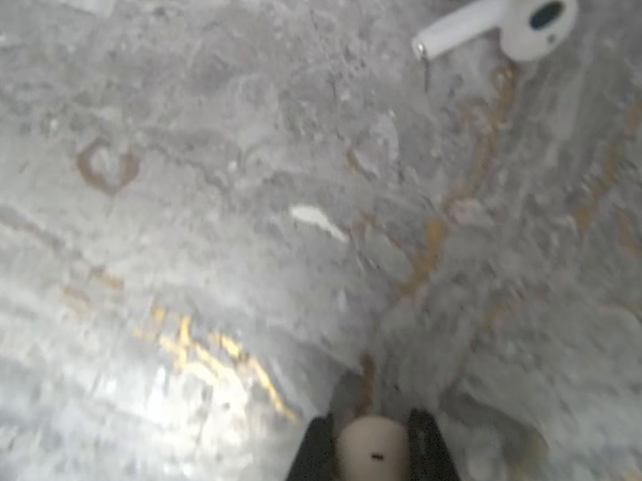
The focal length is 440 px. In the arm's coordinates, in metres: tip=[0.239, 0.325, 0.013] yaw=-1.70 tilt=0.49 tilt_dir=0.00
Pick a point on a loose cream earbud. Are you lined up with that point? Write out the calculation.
Loose cream earbud: at (371, 459)
Going straight down, the gripper lands at: (366, 428)
Gap right in the picture ≈ 0.002 m
Gap up in the picture ≈ 0.004 m
Picture right, in the arm's axes = (cos(yaw), sin(yaw)) = (cos(-1.70), sin(-1.70)) = (-0.129, -0.992)
Picture up, in the arm's axes = (-sin(yaw), cos(yaw)) = (0.992, -0.129)
Move = gap right * picture right + gap up * picture up = 0.002 * (-0.129, -0.992) + 0.004 * (0.992, -0.129) = (0.004, -0.003) m
Goal = tip + move = (0.239, 0.325) + (0.004, -0.003) = (0.243, 0.322) m
Distance to move = sqrt(0.004^2 + (-0.003)^2) = 0.005 m
Lined up (within 0.02 m)? 0.005 < 0.02, so yes
